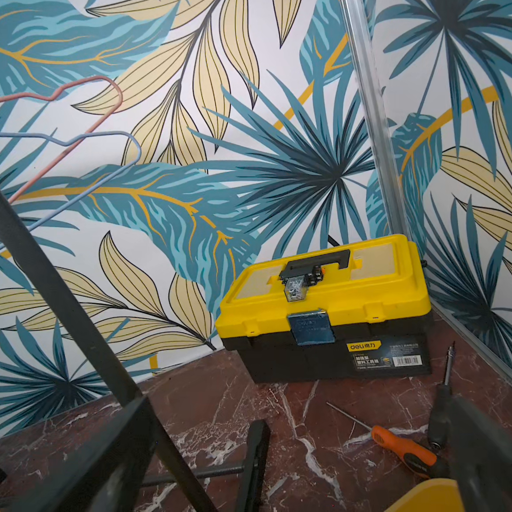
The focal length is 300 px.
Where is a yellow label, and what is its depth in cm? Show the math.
Pixel: (361, 346)
Edge pixels: (347, 348), (381, 344)
Span in pixels = √((381 − 347)² + (348 − 344)²) = 34 px
Physical span ≈ 5.3 cm
Depth = focal length × physical span / span in pixels = 300 × 5.3 / 34 = 46.8 cm
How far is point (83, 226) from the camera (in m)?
0.644
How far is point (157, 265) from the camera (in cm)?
69.1
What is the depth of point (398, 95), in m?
0.550
